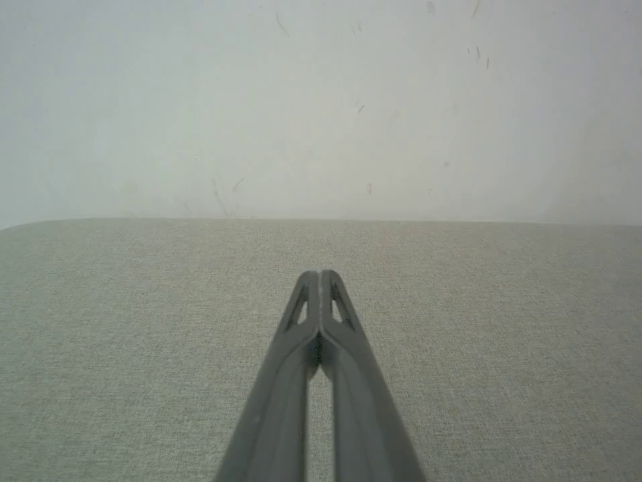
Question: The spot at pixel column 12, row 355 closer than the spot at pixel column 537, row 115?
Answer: yes

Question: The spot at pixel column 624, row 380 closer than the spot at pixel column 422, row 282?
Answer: yes

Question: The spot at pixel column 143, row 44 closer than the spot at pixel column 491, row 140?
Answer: yes

